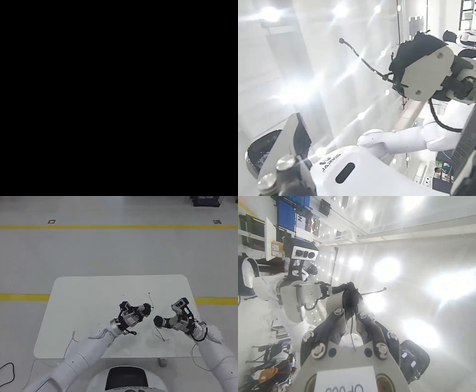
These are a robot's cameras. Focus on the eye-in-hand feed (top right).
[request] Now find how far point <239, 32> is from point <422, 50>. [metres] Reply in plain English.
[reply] 5.21m
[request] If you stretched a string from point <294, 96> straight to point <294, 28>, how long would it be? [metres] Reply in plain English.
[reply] Looks like 1.88m.
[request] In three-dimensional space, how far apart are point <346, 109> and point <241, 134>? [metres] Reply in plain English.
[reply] approx 2.86m
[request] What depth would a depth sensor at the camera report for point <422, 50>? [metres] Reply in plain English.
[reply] That's 0.14m.
